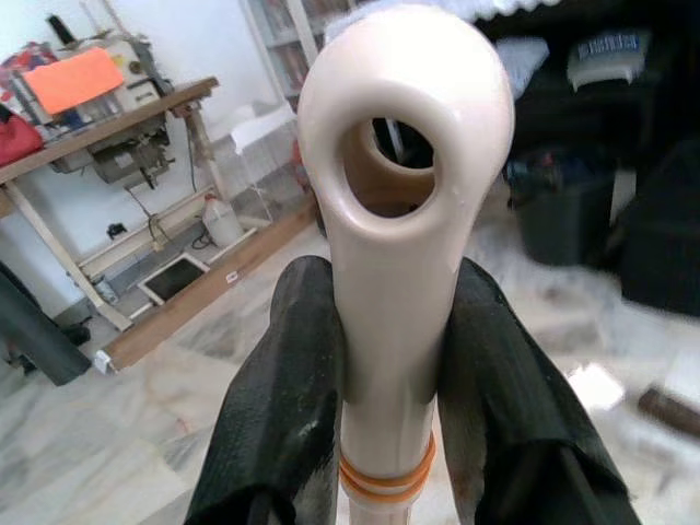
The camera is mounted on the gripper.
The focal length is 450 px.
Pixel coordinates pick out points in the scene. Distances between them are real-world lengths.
[INFO] pixel (346, 142) ↔ pixel (311, 322) distance: 0.029 m.
[INFO] pixel (648, 462) ↔ pixel (369, 373) distance: 0.987 m.
[INFO] pixel (230, 401) ↔ pixel (646, 375) distance: 1.100 m.
